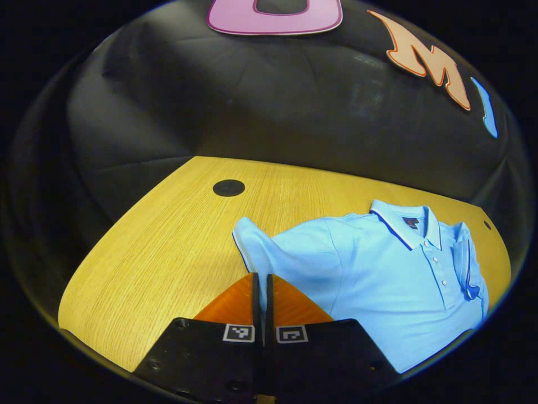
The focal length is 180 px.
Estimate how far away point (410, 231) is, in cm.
20.4
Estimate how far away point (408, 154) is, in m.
0.284
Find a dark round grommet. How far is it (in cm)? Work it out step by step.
Position in the image: (229, 188)
Edges: (212, 188), (245, 188)
Apparent span = 245 - 212 = 33 px
Actual span: about 5.1 cm
Distance = focal length * actual span / apparent span = 180 * 5.1 / 33 = 27.8 cm
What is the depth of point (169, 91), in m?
0.243
